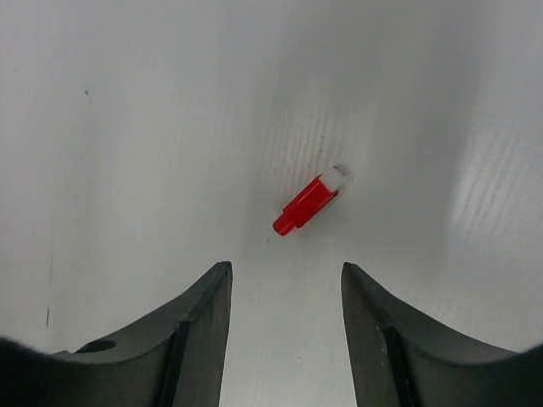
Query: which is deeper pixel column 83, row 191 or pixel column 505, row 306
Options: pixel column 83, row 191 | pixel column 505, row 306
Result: pixel column 83, row 191
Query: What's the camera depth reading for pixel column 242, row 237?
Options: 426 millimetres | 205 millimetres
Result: 205 millimetres
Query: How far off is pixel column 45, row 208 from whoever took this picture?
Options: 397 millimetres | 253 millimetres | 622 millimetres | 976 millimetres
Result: 253 millimetres
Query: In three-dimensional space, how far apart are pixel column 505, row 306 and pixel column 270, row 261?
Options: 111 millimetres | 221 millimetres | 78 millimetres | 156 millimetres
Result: 111 millimetres
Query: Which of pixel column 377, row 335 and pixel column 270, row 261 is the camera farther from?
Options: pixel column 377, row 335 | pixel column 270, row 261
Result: pixel column 270, row 261
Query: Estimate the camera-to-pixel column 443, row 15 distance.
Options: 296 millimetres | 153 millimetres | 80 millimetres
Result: 153 millimetres
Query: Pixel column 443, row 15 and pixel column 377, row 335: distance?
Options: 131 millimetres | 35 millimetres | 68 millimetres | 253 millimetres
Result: 131 millimetres
